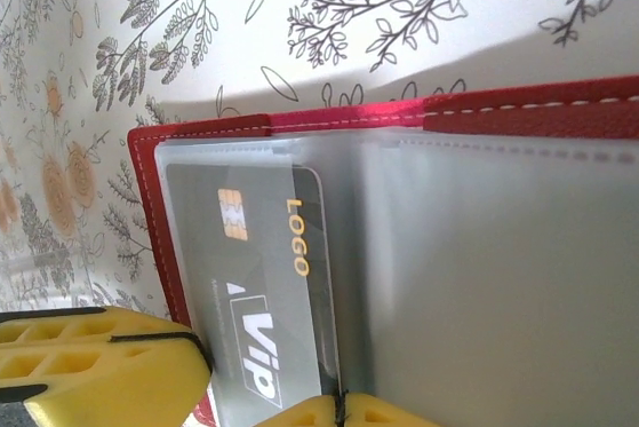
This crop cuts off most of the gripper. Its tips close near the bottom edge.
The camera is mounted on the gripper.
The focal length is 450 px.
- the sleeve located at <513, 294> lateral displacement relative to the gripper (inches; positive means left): -0.9
